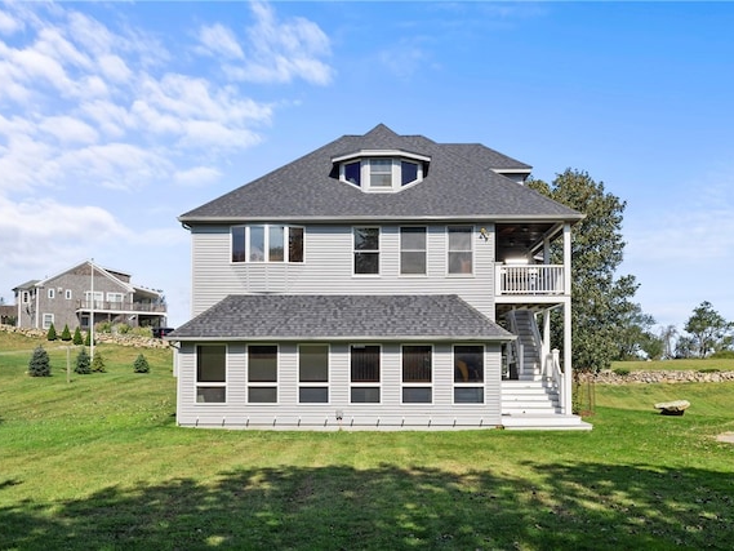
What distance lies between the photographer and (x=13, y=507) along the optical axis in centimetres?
973

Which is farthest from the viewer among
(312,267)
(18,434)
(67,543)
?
(312,267)

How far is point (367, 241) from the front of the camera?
2133 centimetres

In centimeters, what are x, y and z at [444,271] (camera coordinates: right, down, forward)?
(262, -13, 2114)

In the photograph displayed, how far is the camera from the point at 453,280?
69.3 feet

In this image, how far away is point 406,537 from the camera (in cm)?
805

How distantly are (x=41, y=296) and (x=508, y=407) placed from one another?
57.7 meters

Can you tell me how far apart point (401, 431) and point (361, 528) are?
10730mm

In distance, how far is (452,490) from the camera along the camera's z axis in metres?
10.7

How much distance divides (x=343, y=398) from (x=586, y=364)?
54.6 feet

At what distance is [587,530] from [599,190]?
28044 mm

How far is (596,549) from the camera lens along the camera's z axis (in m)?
7.63

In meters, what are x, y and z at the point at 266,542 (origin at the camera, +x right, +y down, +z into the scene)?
(-1.26, 3.35, 7.88)

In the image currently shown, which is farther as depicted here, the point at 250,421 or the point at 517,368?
the point at 517,368

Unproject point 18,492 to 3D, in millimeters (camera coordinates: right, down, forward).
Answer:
(-5977, 3720, 10856)

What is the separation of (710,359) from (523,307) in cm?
4473

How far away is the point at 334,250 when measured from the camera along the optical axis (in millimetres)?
21298

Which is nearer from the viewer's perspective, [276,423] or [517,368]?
[276,423]

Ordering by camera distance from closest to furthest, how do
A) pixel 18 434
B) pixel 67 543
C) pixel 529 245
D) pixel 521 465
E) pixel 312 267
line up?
1. pixel 67 543
2. pixel 521 465
3. pixel 18 434
4. pixel 312 267
5. pixel 529 245

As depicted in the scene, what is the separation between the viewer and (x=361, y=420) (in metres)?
19.5

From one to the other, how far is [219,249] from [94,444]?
7767 millimetres

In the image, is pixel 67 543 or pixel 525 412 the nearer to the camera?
pixel 67 543

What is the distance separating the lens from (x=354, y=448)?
621 inches
